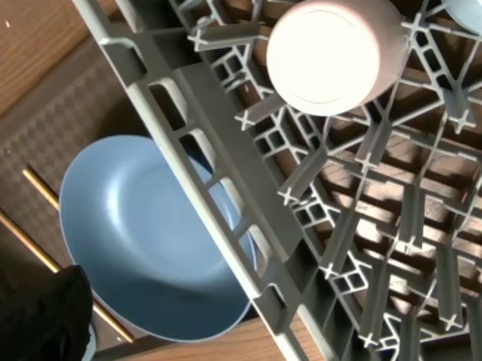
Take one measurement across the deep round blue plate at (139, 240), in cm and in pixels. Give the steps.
Actual size ≈ 20.0 cm
Edge pixels: (83, 150), (197, 340)
Apparent size = √((197 - 83)² + (340 - 150)²) = 222 px
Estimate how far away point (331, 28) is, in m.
0.187
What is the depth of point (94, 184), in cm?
38.5
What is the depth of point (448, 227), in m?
0.311
